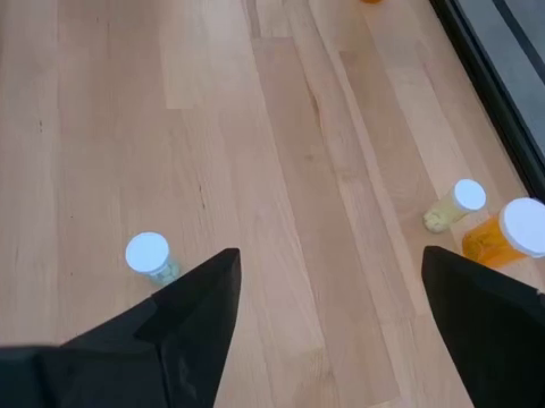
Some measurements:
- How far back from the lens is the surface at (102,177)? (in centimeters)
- 32.7 cm
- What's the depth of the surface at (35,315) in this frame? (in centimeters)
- 28.0 cm
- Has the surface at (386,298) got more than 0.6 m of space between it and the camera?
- no
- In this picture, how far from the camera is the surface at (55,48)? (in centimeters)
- 37.7 cm
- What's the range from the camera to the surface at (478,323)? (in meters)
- 0.079 m
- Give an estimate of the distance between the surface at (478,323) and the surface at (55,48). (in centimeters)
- 43.6 cm
